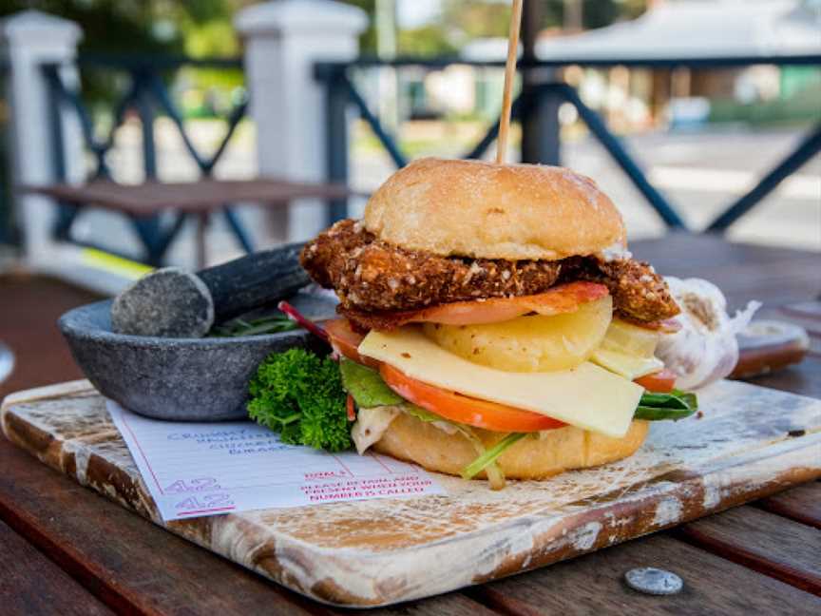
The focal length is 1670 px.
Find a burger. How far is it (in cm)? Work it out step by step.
Position in the image: (497, 323)
Edges: (320, 235), (685, 414)
Span in the image = √((685 − 320)² + (414 − 235)²) = 407 px
Real span ≈ 16.9 cm
Distance from the camera = focal length × real span ÷ span in the image = 1670 × 16.9 ÷ 407 = 69.3 cm
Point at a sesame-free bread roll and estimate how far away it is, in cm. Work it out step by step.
Position in the image: (516, 456)
Edges: (373, 445), (636, 449)
Span in the image = √((636 − 373)² + (449 − 445)²) = 263 px
Real span ≈ 11.0 cm
Distance from the camera = focal length × real span ÷ span in the image = 1670 × 11.0 ÷ 263 = 69.8 cm
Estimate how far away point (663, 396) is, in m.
0.722
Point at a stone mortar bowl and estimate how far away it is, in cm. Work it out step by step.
Position in the image: (177, 364)
Edges: (78, 364), (321, 351)
Span in the image = √((321 − 78)² + (364 − 351)²) = 243 px
Real span ≈ 11.0 cm
Distance from the camera = focal length × real span ÷ span in the image = 1670 × 11.0 ÷ 243 = 75.6 cm
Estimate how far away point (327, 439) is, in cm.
71.9
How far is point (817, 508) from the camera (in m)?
0.695
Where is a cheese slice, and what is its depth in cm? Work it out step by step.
Position in the image: (513, 389)
Edges: (359, 346), (633, 412)
Span in the image = √((633 − 359)² + (412 − 346)²) = 282 px
Real span ≈ 11.6 cm
Distance from the camera = focal length × real span ÷ span in the image = 1670 × 11.6 ÷ 282 = 68.7 cm
